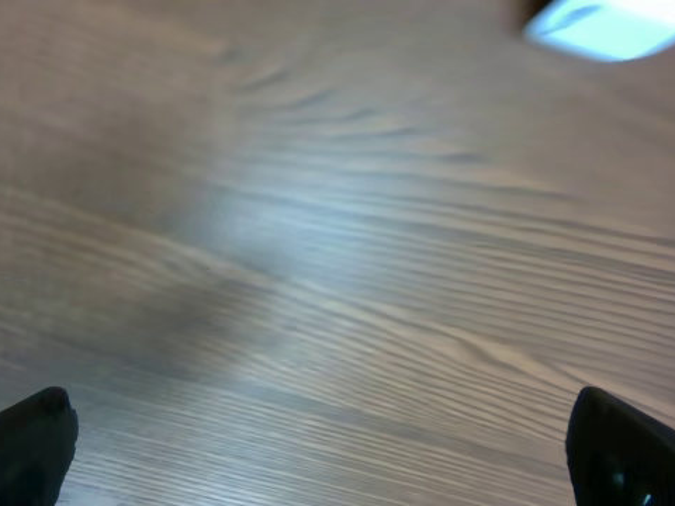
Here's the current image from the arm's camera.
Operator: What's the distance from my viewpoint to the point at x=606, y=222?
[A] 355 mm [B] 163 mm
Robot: A
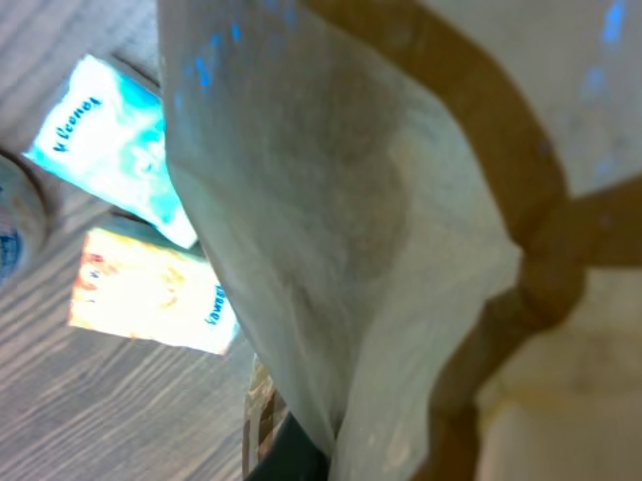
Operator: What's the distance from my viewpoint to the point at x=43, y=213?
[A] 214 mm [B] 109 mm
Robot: A
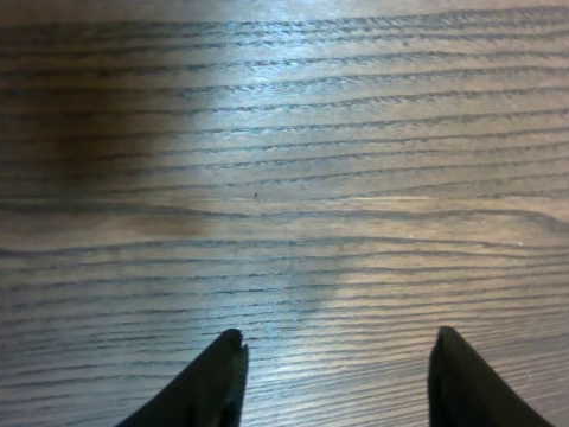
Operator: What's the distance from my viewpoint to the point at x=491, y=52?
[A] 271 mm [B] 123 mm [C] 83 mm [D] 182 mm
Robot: B
